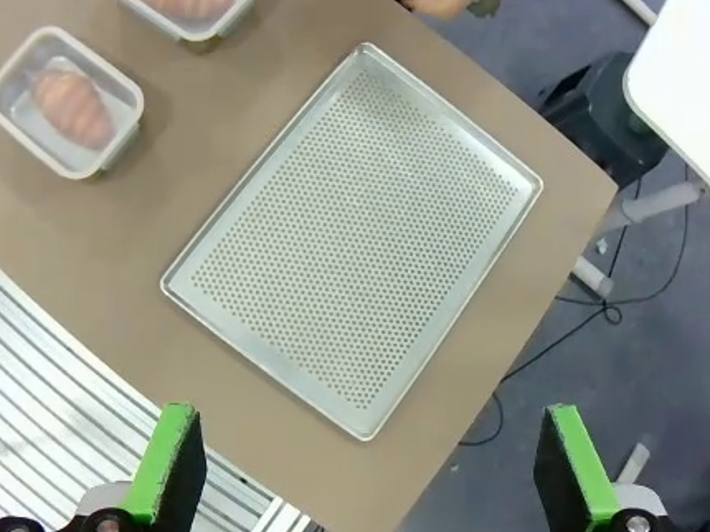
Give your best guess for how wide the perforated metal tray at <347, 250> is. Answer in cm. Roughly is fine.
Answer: 31 centimeters
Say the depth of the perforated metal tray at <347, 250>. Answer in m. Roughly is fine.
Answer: 0.71 meters
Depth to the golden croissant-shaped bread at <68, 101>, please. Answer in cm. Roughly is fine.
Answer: 66 centimeters
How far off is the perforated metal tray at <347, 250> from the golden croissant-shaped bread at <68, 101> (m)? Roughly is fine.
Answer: 0.40 meters
